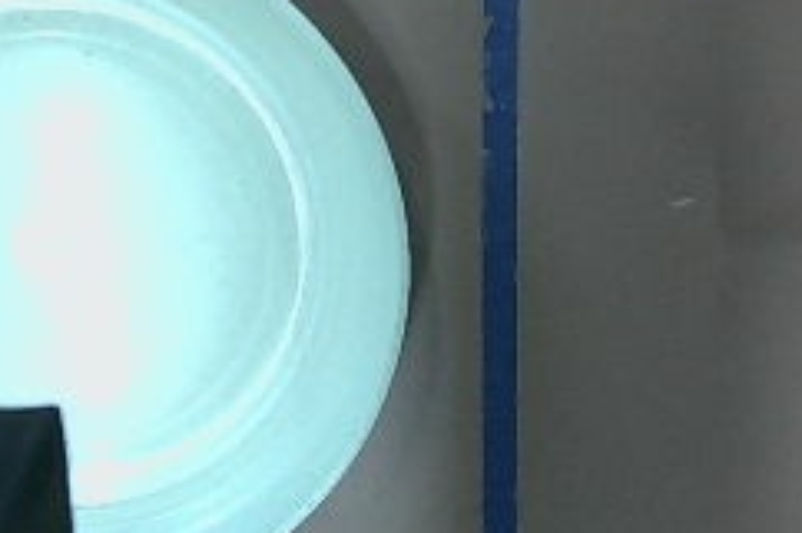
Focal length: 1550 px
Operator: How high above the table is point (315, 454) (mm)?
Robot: 18
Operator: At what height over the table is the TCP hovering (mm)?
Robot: 270
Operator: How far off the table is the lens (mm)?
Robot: 420
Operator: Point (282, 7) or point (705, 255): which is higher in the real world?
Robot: point (282, 7)
